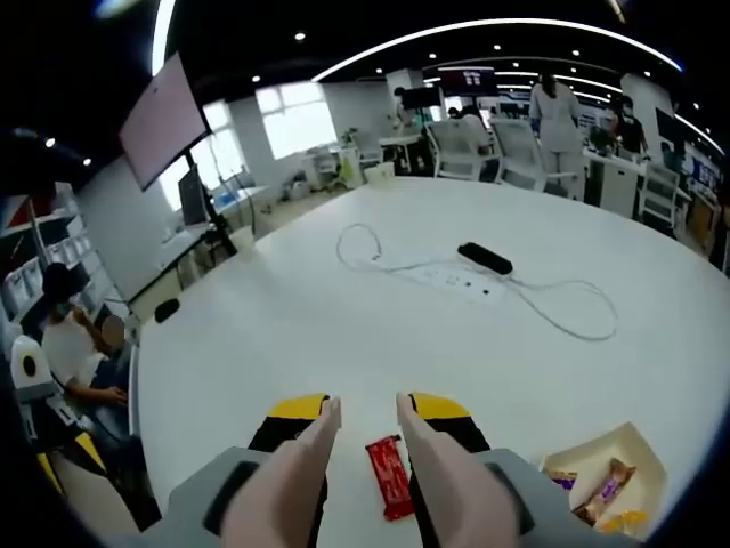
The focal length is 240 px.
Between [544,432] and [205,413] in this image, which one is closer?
[544,432]

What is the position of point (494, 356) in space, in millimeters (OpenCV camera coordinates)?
(150, 88, 253)

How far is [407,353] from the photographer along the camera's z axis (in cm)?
29.1

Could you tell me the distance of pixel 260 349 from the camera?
348 millimetres

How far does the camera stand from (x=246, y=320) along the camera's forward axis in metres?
0.419

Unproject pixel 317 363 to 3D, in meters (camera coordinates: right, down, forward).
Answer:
(-0.069, 0.108, 0.307)

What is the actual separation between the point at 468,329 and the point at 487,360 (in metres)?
0.055

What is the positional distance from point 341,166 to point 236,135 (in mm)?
2277

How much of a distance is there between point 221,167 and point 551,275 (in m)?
4.976

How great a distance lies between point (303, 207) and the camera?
154.03 inches

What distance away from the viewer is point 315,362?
30.9cm

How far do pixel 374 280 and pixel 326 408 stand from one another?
0.345 meters

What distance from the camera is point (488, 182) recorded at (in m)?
1.622

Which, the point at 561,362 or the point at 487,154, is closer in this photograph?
the point at 561,362

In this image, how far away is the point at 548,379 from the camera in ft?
0.669

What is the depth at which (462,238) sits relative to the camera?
18.98 inches

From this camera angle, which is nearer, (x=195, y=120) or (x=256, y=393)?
(x=256, y=393)

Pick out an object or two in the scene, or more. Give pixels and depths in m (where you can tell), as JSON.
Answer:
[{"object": "table", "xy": [342, 320], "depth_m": 0.365}, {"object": "red candy bar", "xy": [387, 491]}, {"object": "tray", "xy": [594, 451]}]
